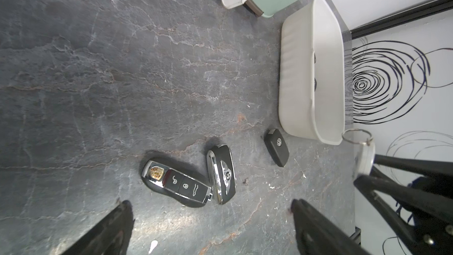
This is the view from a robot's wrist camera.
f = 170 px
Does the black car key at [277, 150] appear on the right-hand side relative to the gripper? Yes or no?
Yes

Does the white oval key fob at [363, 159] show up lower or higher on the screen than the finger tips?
In the image, the white oval key fob at [363, 159] appears higher than the finger tips.

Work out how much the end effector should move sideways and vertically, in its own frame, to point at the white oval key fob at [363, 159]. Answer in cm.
In the end effector's frame, pointing the fingers straight at the white oval key fob at [363, 159] calls for a shift of 15.7 cm to the right and 3.2 cm down.

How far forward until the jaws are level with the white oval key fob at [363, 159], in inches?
The gripper's remaining advance to be level with the white oval key fob at [363, 159] is 2.8 in.

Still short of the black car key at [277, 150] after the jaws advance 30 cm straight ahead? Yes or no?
No

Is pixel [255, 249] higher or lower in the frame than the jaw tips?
Pixel [255, 249] is lower in the frame.

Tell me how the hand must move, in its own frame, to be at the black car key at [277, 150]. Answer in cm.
Using the gripper's own axes, the move from the fingertips to the black car key at [277, 150] is 10.7 cm to the right, 9.1 cm down and 15.8 cm forward.

